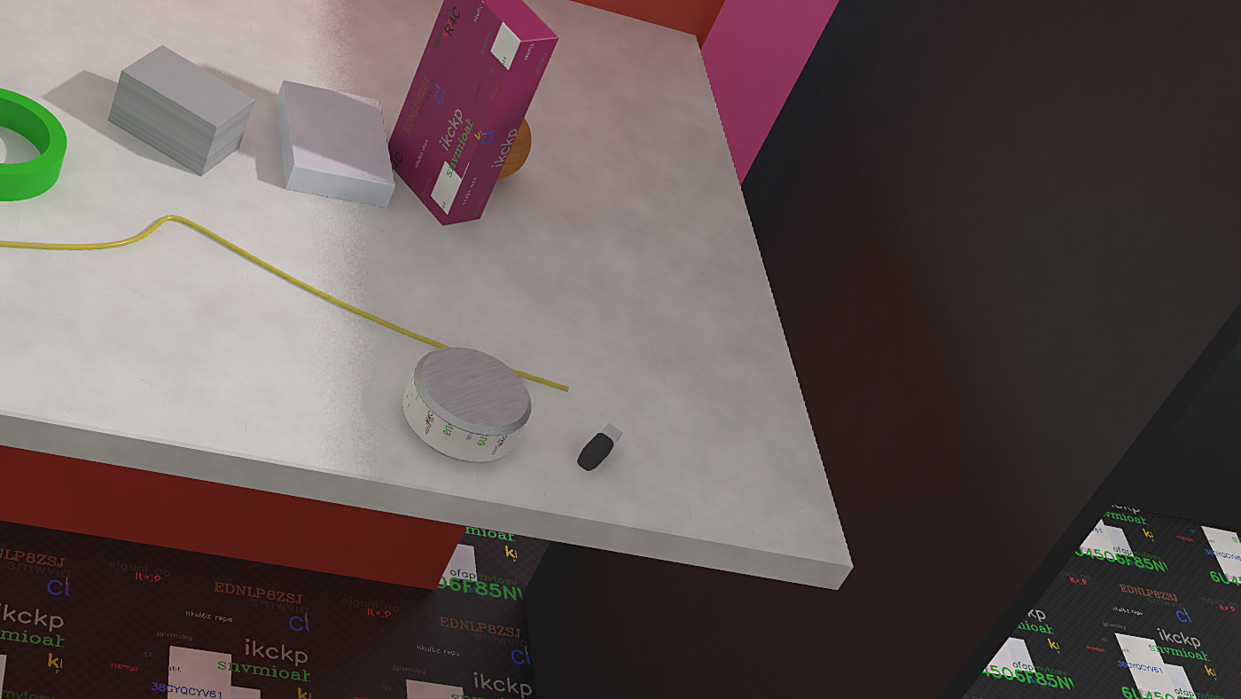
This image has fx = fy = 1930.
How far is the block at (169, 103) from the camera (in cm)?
141.3
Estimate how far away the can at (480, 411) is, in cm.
130.2
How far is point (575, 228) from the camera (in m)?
1.576
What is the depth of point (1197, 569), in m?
3.071
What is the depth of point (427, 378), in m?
1.311
